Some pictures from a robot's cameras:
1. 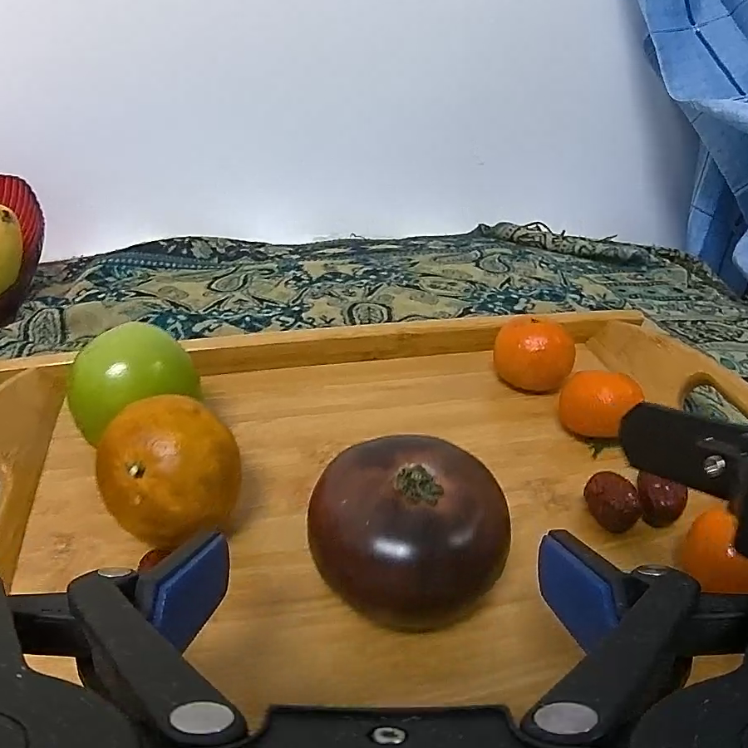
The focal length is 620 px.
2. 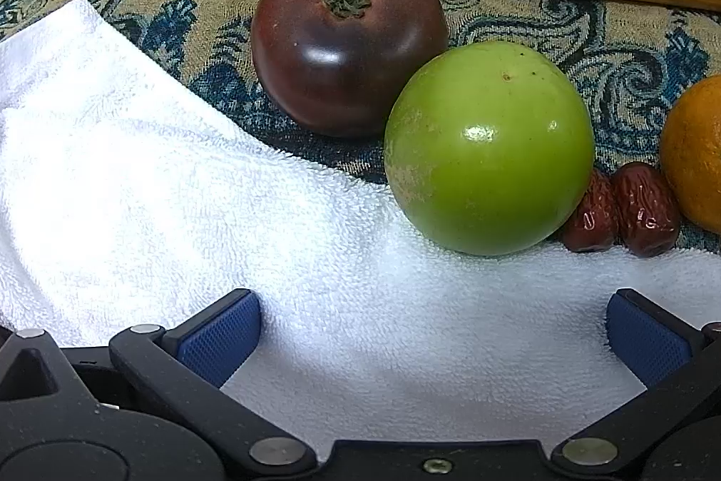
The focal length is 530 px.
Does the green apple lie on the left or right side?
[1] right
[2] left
[1]
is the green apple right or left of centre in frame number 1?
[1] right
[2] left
[2]
